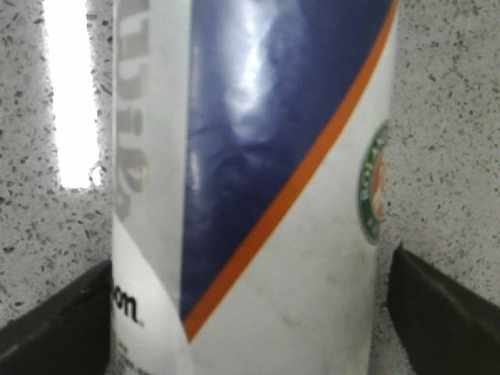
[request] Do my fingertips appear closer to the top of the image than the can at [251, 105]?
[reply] No.
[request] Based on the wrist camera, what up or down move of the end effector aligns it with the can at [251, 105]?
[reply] Measured in the wrist cam image, the can's vertical distance from the end effector's aim line is 58 mm up.
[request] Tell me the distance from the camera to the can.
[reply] The can lies at roughly 72 mm from the camera.
